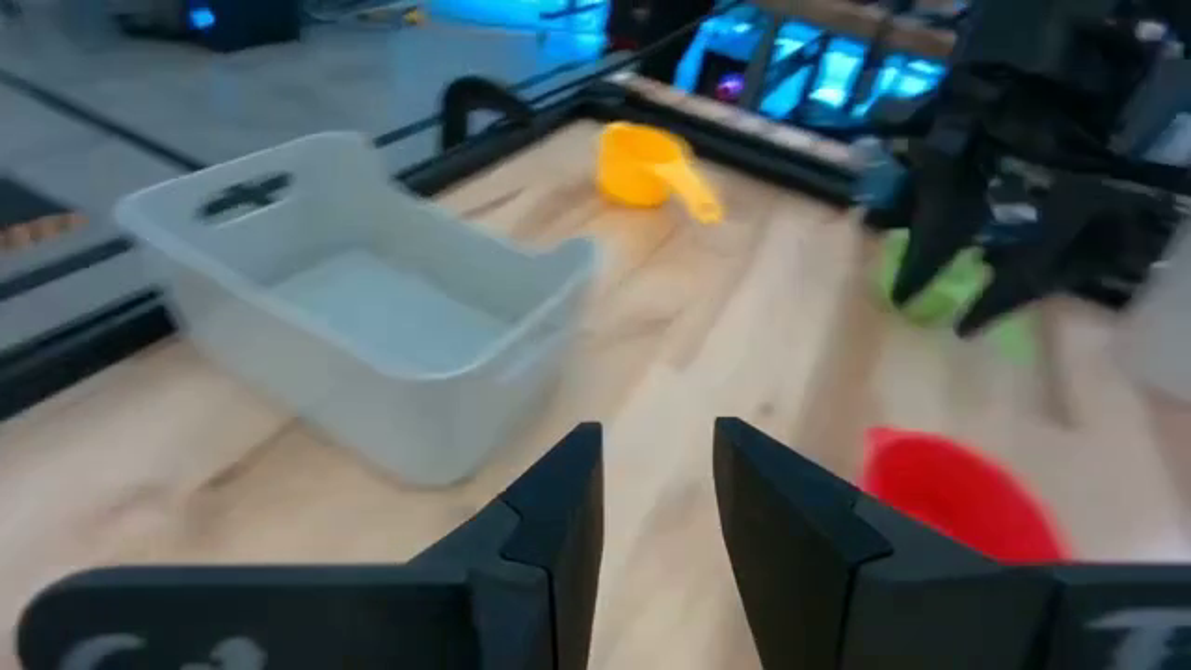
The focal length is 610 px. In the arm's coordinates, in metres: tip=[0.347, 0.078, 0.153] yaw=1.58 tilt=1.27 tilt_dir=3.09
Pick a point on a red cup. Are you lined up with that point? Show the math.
Red cup: pixel (950, 494)
Where the gripper would land if lowered vertically: below the picture
Offset right in the picture ≈ 0.186 m
Offset up in the picture ≈ 0.111 m
Picture right, in the arm's axes = (cos(yaw), sin(yaw)) = (cos(1.58), sin(1.58)) = (-0.009, 1.000)
Picture up, in the arm's axes = (-sin(yaw), cos(yaw)) = (-1.000, -0.009)
Move = offset right × picture right + offset up × picture up = 0.186 × (-0.009, 1.000) + 0.111 × (-1.000, -0.009) = (-0.113, 0.185) m
New position = tip + move = (0.347, 0.078) + (-0.113, 0.185) = (0.234, 0.263) m
Distance to move = √((-0.113)² + 0.185²) = 0.217 m
Lined up (within 0.02 m)? 0.217 ≥ 0.02, so no
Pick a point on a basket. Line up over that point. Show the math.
Basket: pixel (354, 308)
Where the gripper would land if lowered vertically: below the picture
Offset right in the picture ≈ -0.133 m
Offset up in the picture ≈ 0.224 m
Picture right, in the arm's axes = (cos(yaw), sin(yaw)) = (cos(1.58), sin(1.58)) = (-0.009, 1.000)
Picture up, in the arm's axes = (-sin(yaw), cos(yaw)) = (-1.000, -0.009)
Move = offset right × picture right + offset up × picture up = -0.133 × (-0.009, 1.000) + 0.224 × (-1.000, -0.009) = (-0.223, -0.135) m
New position = tip + move = (0.347, 0.078) + (-0.223, -0.135) = (0.124, -0.057) m
Distance to move = √((-0.223)² + (-0.135)²) = 0.261 m
Already lined up (within 0.02 m)? 0.261 ≥ 0.02, so no
